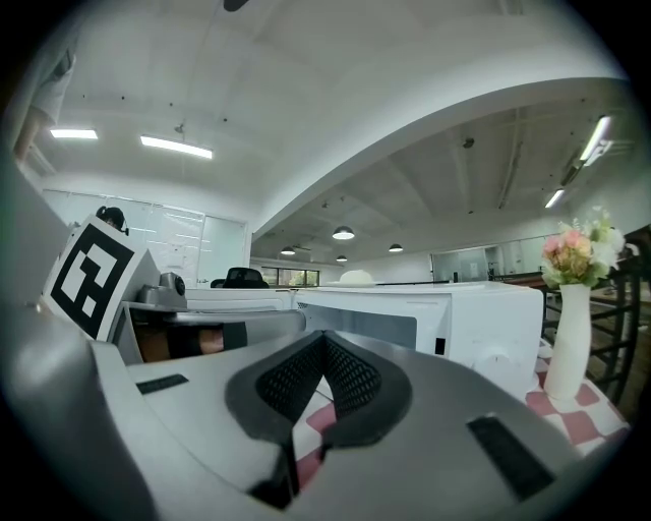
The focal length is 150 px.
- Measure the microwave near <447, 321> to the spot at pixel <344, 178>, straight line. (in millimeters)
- approx 1670mm
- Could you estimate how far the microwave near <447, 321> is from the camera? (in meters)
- I'd say 0.150m.
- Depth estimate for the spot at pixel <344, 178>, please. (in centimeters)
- 153.8cm.
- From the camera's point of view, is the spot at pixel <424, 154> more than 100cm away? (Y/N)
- Y
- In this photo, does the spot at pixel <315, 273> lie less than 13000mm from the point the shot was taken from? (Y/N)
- Y
